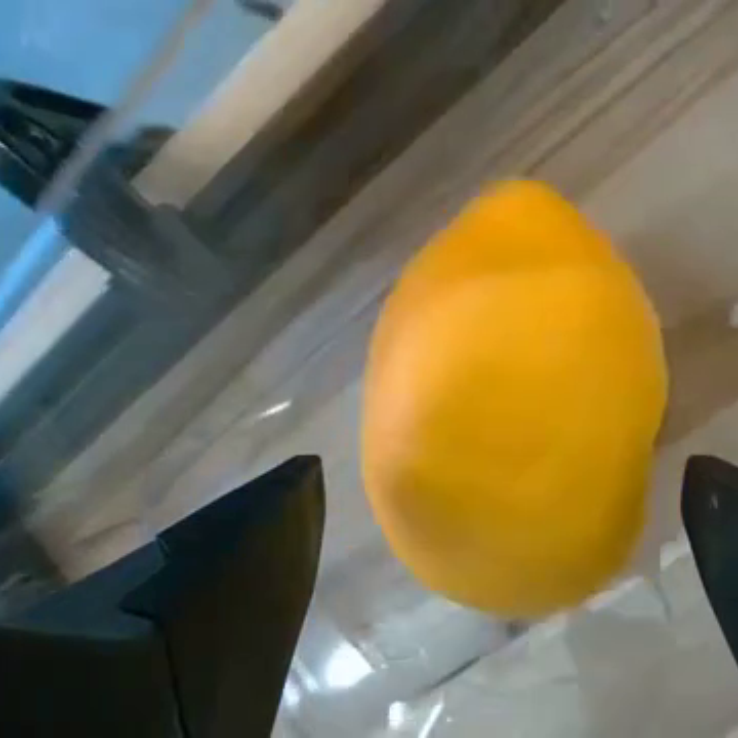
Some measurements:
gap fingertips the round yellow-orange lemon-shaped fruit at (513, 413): 1.5cm
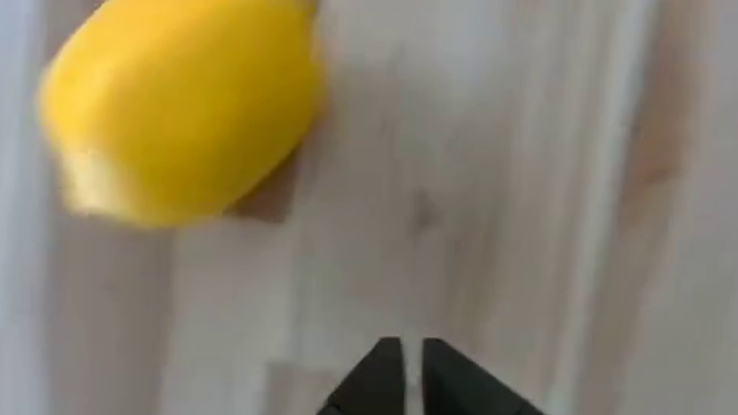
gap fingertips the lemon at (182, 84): 7.6cm
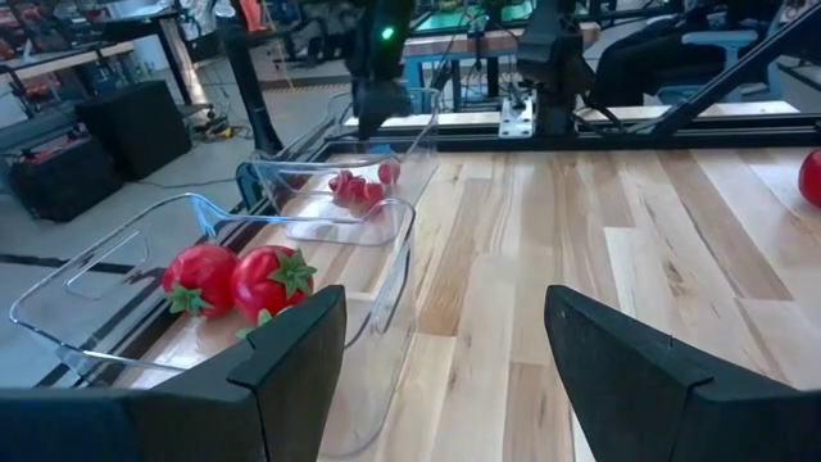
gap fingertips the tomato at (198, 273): 32.0cm
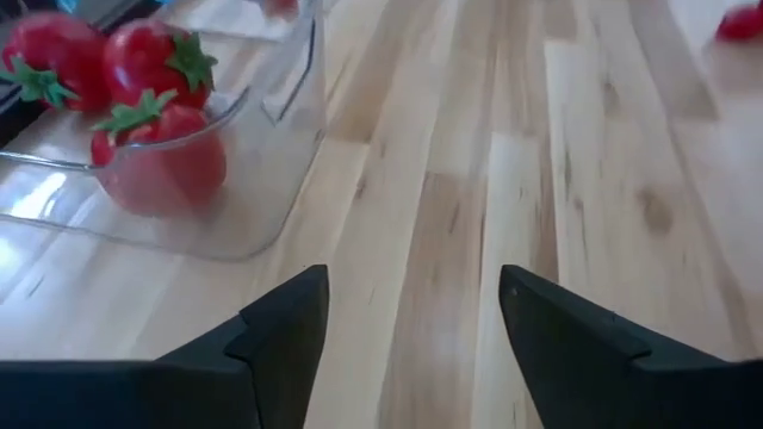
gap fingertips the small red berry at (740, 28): 44.0cm
